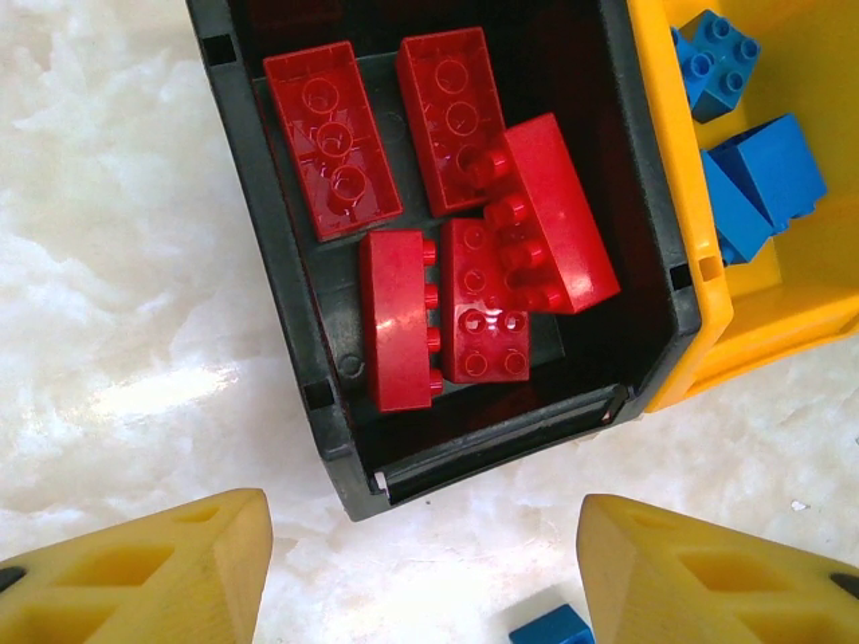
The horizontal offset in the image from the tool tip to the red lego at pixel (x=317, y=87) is 4 cm left.
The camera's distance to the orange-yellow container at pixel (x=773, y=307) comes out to 22 cm.
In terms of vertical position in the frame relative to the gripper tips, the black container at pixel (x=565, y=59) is further up.
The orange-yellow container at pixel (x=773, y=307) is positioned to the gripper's right.
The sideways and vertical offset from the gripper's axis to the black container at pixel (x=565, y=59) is 5 cm right and 8 cm up.
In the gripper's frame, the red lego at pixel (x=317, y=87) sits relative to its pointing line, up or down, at 7 cm up.
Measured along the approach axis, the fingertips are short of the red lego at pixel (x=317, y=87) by 14 cm.
